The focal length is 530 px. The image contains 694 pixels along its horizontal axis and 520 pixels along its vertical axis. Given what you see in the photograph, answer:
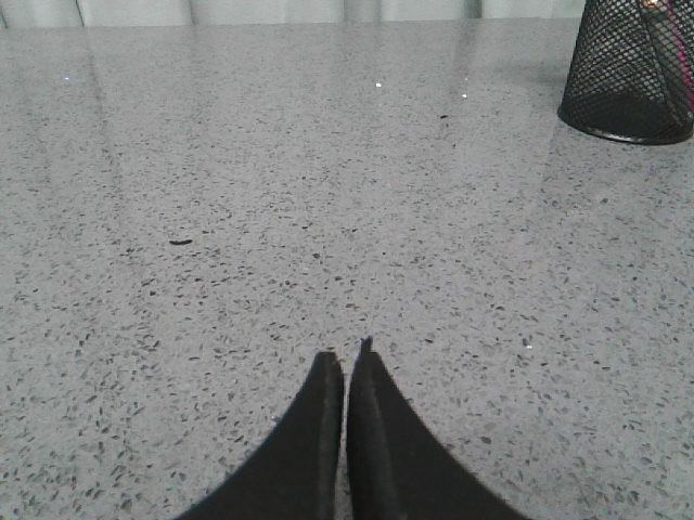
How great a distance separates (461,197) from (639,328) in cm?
10.4

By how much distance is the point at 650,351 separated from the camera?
0.597ft

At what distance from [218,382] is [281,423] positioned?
9.4 centimetres

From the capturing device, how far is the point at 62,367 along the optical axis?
0.577 feet

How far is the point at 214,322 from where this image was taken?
193 mm

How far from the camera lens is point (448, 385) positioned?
0.557 ft

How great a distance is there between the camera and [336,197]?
26.8 centimetres

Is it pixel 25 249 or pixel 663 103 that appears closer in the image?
pixel 25 249

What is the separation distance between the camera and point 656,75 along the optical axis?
30.5 cm

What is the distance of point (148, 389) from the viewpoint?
16.8 cm

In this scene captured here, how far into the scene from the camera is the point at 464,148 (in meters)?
0.316

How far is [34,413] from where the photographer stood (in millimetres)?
161

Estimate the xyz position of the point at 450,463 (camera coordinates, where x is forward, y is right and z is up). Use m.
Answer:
(0.074, 0.014, -0.031)

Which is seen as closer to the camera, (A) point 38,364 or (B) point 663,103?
(A) point 38,364

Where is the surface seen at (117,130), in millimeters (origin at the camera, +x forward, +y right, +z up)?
(336, -143, 67)

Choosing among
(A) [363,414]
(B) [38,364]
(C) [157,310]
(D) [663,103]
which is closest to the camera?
(A) [363,414]

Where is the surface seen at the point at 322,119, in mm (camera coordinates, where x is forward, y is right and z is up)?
(352, -17, 78)

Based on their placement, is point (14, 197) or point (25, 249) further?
point (14, 197)

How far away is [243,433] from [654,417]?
121 mm

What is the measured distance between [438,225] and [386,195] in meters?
0.036

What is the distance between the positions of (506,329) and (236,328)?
96 mm

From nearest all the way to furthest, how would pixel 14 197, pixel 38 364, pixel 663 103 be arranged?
pixel 38 364, pixel 14 197, pixel 663 103

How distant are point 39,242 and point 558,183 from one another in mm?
250
